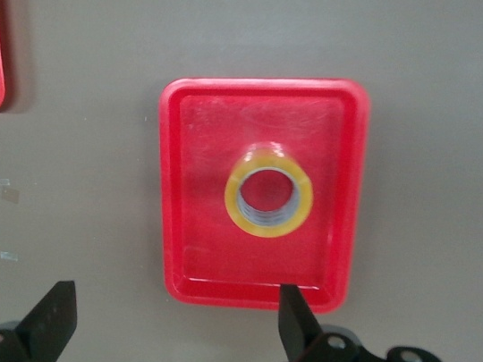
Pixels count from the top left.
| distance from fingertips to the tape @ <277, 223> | 32 centimeters. |
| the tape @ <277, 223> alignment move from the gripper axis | 11 centimeters right; 5 centimeters down. |
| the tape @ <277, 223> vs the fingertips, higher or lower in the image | Higher. |
